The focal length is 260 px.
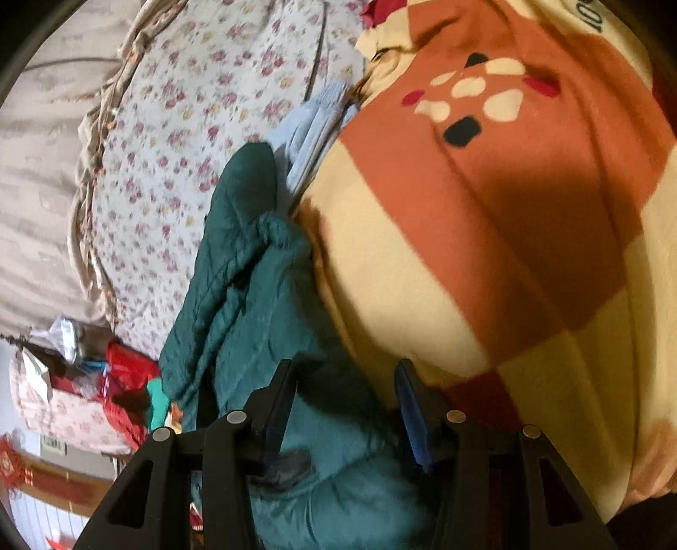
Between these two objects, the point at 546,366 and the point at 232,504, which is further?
the point at 546,366

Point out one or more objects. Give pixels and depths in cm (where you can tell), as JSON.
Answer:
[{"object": "blanket", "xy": [487, 253], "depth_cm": 9.9}, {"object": "jacket", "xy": [253, 287]}, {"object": "pale blue garment", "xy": [314, 126], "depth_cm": 29.3}]

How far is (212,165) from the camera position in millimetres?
446

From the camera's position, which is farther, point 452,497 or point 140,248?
point 140,248

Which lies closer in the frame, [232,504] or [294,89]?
[232,504]

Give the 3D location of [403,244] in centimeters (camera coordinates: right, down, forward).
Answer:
(3.6, -1.7, 14.2)

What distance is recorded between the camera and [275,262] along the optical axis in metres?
0.20

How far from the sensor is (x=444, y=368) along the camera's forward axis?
102 millimetres

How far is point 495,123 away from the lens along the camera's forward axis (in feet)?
0.37

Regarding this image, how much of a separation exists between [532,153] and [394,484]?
157mm

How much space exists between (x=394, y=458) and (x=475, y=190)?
0.12 m

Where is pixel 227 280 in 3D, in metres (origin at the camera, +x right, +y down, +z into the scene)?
(-0.109, 0.004, 0.242)

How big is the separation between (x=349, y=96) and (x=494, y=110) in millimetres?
225

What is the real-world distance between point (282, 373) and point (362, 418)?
0.04 metres

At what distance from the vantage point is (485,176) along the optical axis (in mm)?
108

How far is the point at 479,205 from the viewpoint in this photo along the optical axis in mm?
106

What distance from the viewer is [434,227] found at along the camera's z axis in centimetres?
12.6

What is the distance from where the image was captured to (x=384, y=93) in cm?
26.0
